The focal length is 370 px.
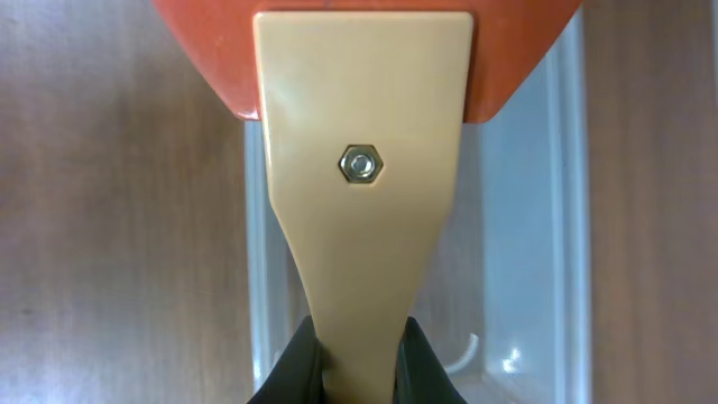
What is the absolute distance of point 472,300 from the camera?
0.31 meters

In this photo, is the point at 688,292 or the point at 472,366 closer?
the point at 472,366

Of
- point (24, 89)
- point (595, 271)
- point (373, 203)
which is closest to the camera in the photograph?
point (373, 203)

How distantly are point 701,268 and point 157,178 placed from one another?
1.626 ft

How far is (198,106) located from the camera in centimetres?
27.4

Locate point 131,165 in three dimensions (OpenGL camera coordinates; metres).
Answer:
(-0.165, 0.026, -0.266)

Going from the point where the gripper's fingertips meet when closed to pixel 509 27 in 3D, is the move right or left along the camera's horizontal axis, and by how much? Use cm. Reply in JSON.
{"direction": "right", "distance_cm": 2.5}

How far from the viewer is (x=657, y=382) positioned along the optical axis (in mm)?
339

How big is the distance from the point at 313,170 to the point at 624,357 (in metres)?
0.40

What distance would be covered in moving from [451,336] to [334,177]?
10.98 inches

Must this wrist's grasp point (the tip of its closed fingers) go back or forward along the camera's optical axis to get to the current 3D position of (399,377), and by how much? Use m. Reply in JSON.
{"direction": "back", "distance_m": 0.019}

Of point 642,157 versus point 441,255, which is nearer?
point 441,255

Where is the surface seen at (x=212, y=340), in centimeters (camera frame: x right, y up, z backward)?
(-10.8, -10.6, -27.3)

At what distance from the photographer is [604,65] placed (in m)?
0.34

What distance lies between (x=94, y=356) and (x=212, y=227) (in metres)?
0.12

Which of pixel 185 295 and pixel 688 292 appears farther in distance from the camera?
pixel 688 292

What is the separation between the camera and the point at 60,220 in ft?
0.84

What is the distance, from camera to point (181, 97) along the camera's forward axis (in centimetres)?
27.2

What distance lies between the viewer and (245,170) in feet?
0.92

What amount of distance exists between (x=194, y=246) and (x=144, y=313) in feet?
0.20

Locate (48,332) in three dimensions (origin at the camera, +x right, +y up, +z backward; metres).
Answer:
(-0.218, -0.094, -0.255)

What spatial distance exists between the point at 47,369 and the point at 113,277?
76mm

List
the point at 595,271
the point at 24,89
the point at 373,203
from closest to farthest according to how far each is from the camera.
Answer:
the point at 373,203
the point at 24,89
the point at 595,271

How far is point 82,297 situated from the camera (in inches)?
10.21

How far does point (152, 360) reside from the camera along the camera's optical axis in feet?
0.87

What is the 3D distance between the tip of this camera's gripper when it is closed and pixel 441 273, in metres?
0.22

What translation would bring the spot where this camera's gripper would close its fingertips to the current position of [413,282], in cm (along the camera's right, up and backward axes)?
(1.2, 1.8, 2.0)
